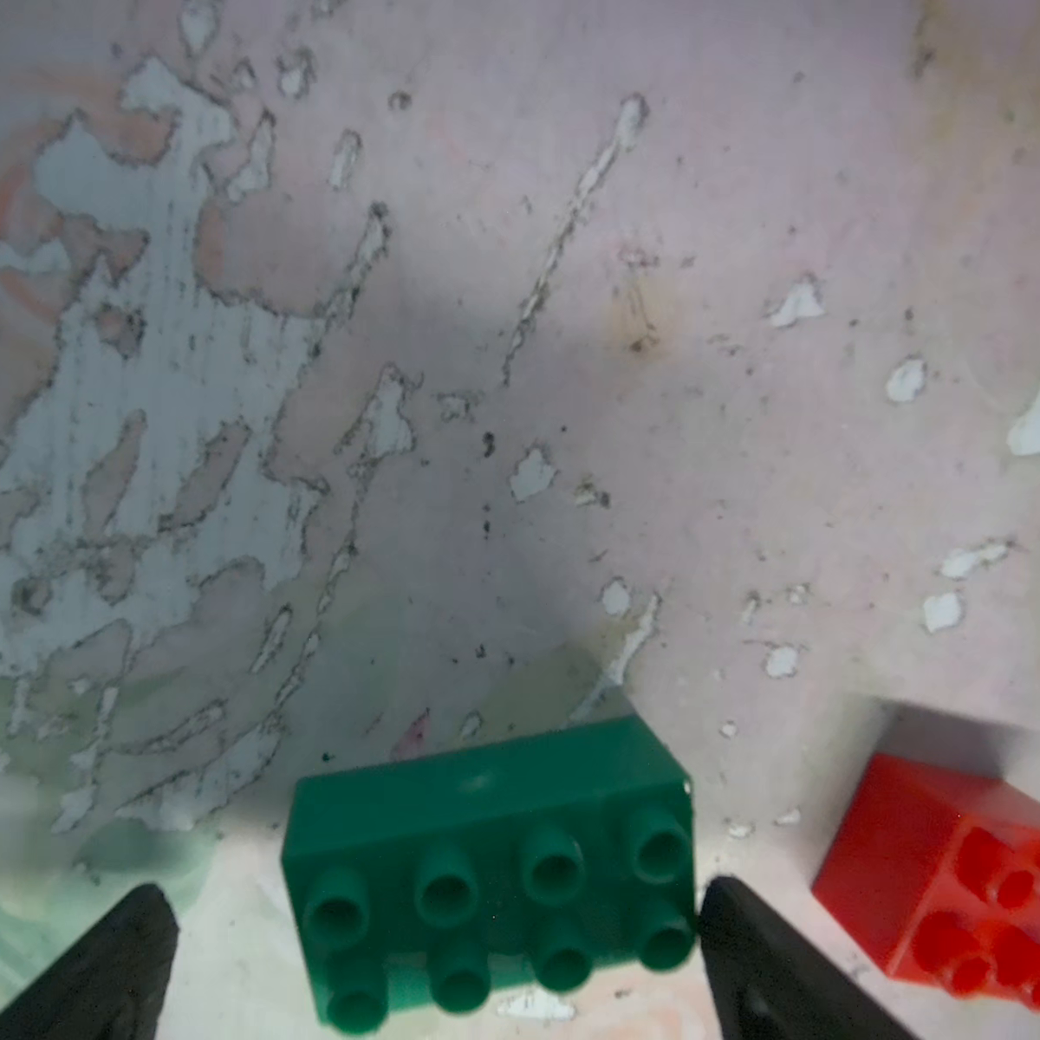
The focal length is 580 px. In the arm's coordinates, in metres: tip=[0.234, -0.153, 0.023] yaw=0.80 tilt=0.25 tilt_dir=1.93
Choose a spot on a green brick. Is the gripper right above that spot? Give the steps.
Green brick: pixel (490, 854)
Spot straight below the gripper: (435, 887)
Gap right in the picture ≈ 0.008 m
Gap up in the picture ≈ 0.012 m
Picture right, in the arm's axes = (cos(yaw), sin(yaw)) = (cos(0.80), sin(0.80)) = (0.697, 0.717)
Picture up, in the arm's axes = (-sin(yaw), cos(yaw)) = (-0.717, 0.697)
Move = gap right × picture right + gap up × picture up = 0.008 × (0.697, 0.717) + 0.012 × (-0.717, 0.697) = (-0.003, 0.014) m
Goal = tip + move = (0.234, -0.153) + (-0.003, 0.014) = (0.231, -0.139) m
Length of the move = √((-0.003)² + 0.014²) = 0.014 m
Lined up (within 0.02 m)? 0.014 < 0.02, so yes
